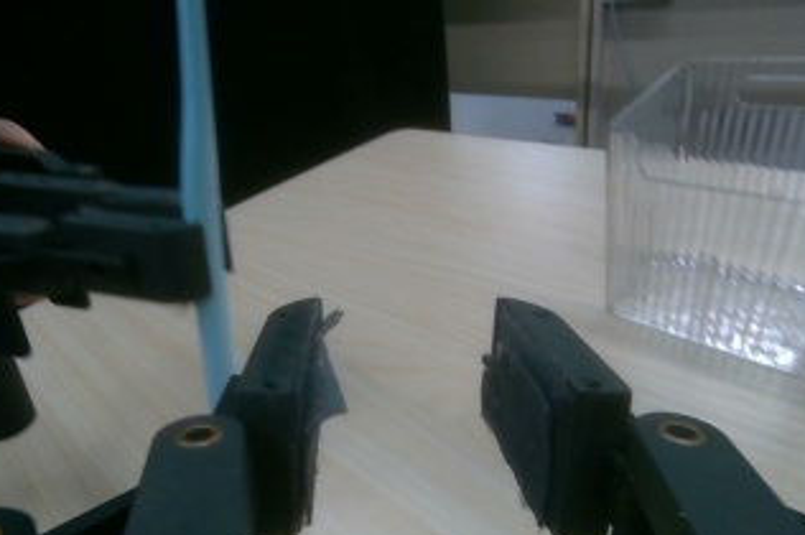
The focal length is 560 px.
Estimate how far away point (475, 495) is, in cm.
23.4
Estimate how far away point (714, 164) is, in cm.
30.9
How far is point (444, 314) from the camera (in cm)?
34.5
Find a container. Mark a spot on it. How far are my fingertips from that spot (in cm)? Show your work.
Where the fingertips would meet: at (402, 337), depth ≈ 11.2 cm
Container: at (755, 146), depth ≈ 29.3 cm
Ahead = object depth − fingertip depth = 29.3 − 11.2 = 18.1 cm
Right of the fingertips ≈ 20.3 cm
Down from the fingertips ≈ -9.1 cm
Distance = √(ahead² + right² + down²) = √(18.1² + 20.3² + (-9.1)²) = 28.7 cm
